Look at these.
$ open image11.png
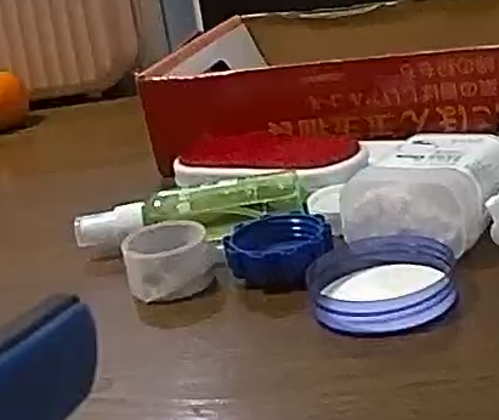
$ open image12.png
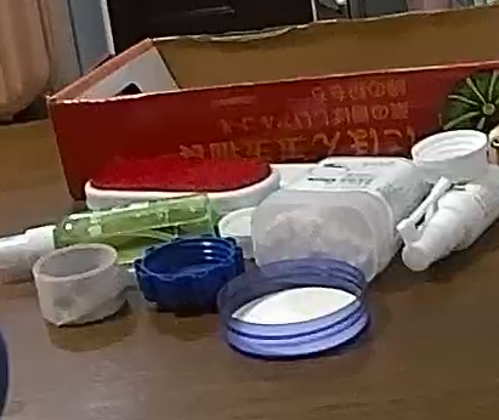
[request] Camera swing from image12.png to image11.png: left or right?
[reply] left
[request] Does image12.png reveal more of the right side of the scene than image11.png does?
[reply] yes
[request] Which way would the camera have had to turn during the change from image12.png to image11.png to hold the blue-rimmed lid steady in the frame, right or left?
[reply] right
